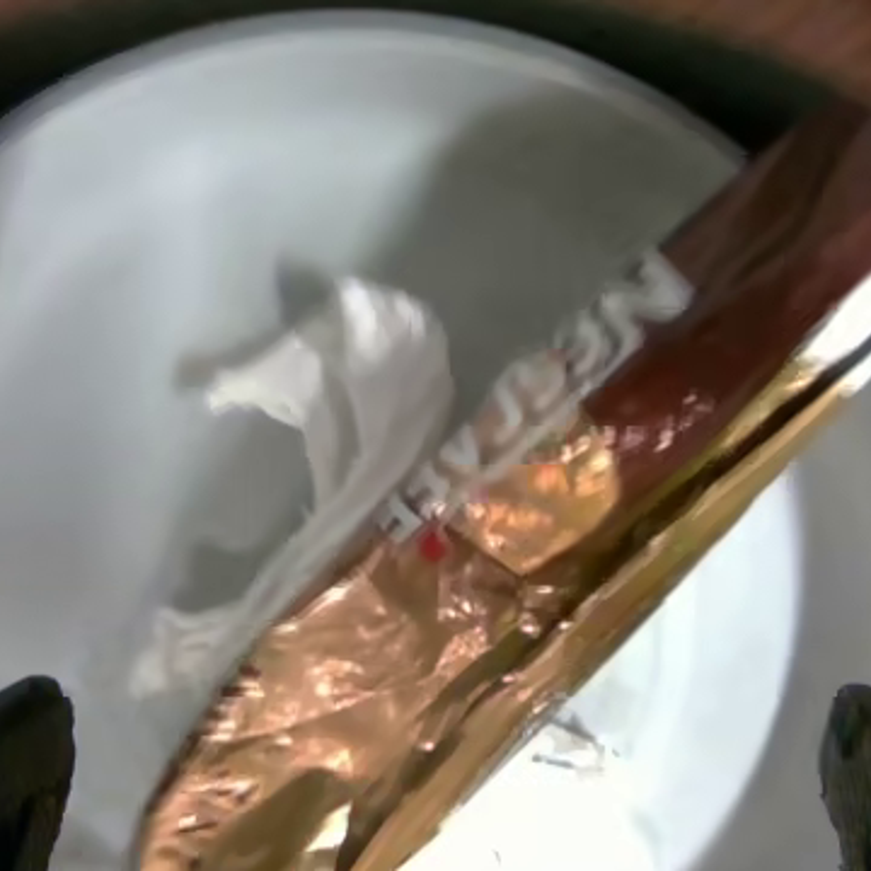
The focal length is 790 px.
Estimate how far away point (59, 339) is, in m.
0.14
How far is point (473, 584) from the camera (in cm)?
10.0
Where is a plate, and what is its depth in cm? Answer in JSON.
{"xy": [414, 153], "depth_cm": 12.6}
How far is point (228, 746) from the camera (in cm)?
10.7
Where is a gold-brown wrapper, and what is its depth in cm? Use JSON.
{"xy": [397, 685], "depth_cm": 10.3}
